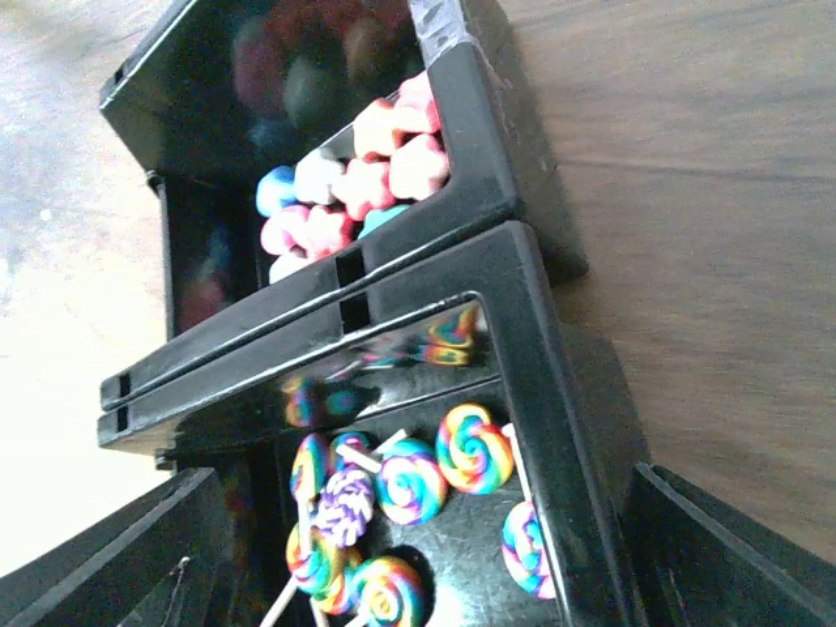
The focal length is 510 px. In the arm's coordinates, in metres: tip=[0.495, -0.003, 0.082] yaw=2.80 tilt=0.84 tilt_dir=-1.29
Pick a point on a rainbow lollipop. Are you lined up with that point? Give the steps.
Rainbow lollipop: at (474, 453)
Where the gripper would land, going straight down: (522, 475)
Offset right in the image ≈ -0.013 m
Offset up in the image ≈ 0.006 m
Image right, in the arm's axes = (cos(yaw), sin(yaw)) = (cos(2.80), sin(2.80)) = (-0.942, 0.335)
Image up, in the arm's axes = (-sin(yaw), cos(yaw)) = (-0.335, -0.942)
Move = offset right × image right + offset up × image up = -0.013 × (-0.942, 0.335) + 0.006 × (-0.335, -0.942) = (0.010, -0.010) m
Goal = tip + move = (0.495, -0.003) + (0.010, -0.010) = (0.505, -0.013) m
Distance to move = √(0.010² + (-0.010)²) = 0.014 m
Lined up (within 0.02 m)? 0.014 < 0.02, so yes
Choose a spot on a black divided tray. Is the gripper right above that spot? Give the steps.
Black divided tray: at (170, 103)
Where the gripper would land, going straight down: (522, 475)
Offset right in the image ≈ -0.114 m
Offset up in the image ≈ 0.129 m
Image right, in the arm's axes = (cos(yaw), sin(yaw)) = (cos(2.80), sin(2.80)) = (-0.942, 0.335)
Image up, in the arm's axes = (-sin(yaw), cos(yaw)) = (-0.335, -0.942)
Move = offset right × image right + offset up × image up = -0.114 × (-0.942, 0.335) + 0.129 × (-0.335, -0.942) = (0.064, -0.160) m
Goal = tip + move = (0.495, -0.003) + (0.064, -0.160) = (0.559, -0.163) m
Distance to move = √(0.064² + (-0.160)²) = 0.172 m
Lined up (within 0.02 m)? 0.172 ≥ 0.02, so no
